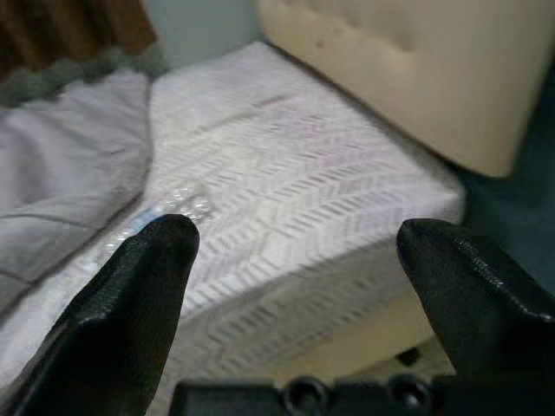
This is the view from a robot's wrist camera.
I want to know how far the spot at (251, 85) is from the spot at (493, 261). Measure in inches. Return JSON.

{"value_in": 34.4}

The spot at (250, 75) vs the spot at (368, 225), which is nearer the lens? Return JSON.

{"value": "spot at (368, 225)"}

Could you estimate how far the spot at (302, 51) is from the camera (inches)? Return JSON.

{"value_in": 32.5}

How far from the spot at (306, 276) is the spot at (302, 51) (inches)? Return JSON.

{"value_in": 23.1}

How far back from the lens is the spot at (251, 85) (inches)? Return JSON.

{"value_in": 34.7}

ok so the spot at (306, 276) and the spot at (493, 261), which one is further away from the camera in this shot
Return JSON.

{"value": "spot at (306, 276)"}

So how far away from us is the spot at (431, 251) in this picture (inches)? Return JSON.

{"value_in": 3.4}

